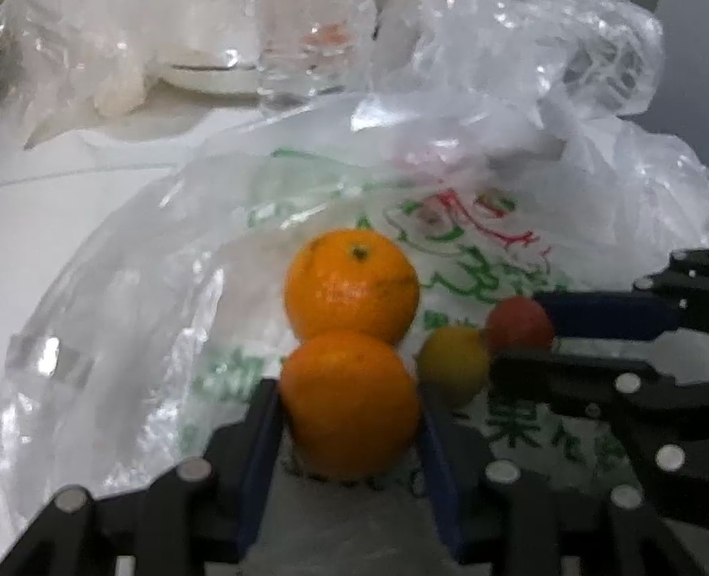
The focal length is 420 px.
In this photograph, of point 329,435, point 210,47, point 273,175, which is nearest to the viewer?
point 329,435

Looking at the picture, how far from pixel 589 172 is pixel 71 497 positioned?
0.717ft

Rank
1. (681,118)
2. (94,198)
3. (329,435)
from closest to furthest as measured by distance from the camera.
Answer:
1. (329,435)
2. (94,198)
3. (681,118)

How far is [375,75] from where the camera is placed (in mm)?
211

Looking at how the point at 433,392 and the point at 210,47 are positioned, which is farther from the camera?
the point at 210,47

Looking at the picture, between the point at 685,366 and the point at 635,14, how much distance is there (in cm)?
17.6

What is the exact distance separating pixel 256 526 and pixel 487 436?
87mm

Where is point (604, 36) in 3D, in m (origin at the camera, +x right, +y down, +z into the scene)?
(0.117, -0.117, 0.145)

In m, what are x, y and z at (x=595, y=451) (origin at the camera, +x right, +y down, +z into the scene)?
(0.088, 0.059, 0.127)

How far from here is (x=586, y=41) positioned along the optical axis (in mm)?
151

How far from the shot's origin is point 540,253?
17.1 centimetres

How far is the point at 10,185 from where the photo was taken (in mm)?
205

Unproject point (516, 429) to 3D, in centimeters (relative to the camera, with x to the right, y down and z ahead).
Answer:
(5.7, 4.9, 13.4)

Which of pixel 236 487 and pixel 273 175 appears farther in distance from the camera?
pixel 273 175

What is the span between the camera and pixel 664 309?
116 mm

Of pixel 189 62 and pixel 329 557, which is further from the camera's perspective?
pixel 189 62

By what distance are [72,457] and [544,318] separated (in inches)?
5.79

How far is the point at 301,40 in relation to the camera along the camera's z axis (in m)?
0.181

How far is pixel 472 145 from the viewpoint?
0.447ft

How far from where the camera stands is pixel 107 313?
88mm

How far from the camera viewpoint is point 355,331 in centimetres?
11.5

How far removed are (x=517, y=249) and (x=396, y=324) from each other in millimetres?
74

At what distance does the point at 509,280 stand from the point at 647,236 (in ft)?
0.225
